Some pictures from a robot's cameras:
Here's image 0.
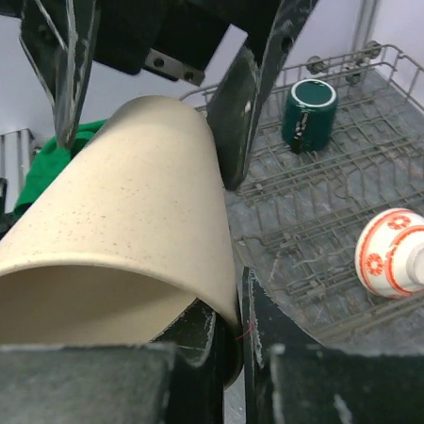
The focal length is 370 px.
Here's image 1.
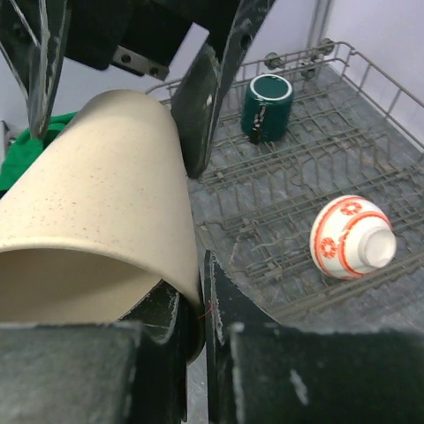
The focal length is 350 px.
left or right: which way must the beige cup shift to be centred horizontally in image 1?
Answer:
Right.
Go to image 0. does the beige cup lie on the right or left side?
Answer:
Left.
